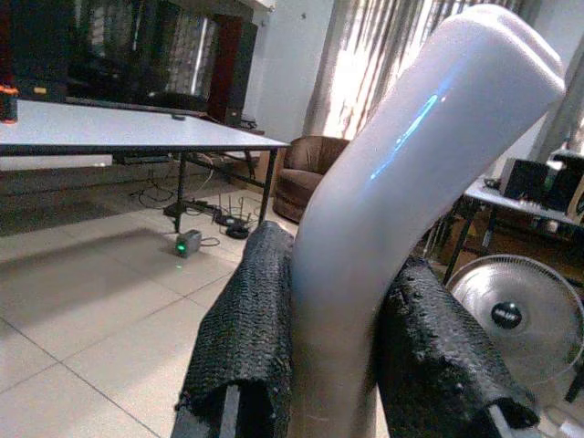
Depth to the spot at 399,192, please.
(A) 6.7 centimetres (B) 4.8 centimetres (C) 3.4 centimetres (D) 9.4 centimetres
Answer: A
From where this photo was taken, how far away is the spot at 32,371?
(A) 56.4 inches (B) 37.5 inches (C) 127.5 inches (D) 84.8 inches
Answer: B
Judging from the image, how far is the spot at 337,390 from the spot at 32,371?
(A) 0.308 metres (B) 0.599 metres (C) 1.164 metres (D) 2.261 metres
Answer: C
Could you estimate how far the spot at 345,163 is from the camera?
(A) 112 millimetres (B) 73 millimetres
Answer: B
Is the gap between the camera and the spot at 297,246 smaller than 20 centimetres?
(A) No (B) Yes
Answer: B
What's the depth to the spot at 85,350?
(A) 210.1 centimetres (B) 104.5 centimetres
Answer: B
